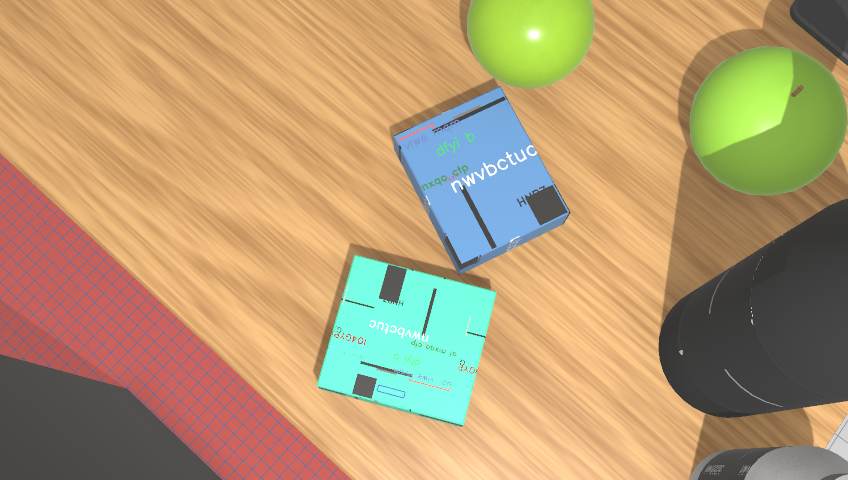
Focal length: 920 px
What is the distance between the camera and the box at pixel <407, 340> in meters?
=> 0.502 m
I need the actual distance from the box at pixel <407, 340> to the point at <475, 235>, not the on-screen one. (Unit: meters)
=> 0.070 m
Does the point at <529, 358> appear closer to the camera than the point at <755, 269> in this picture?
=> No
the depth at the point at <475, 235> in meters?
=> 0.517 m
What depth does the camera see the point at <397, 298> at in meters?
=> 0.507 m
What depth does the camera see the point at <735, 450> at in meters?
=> 0.489 m
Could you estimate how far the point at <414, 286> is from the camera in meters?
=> 0.509 m
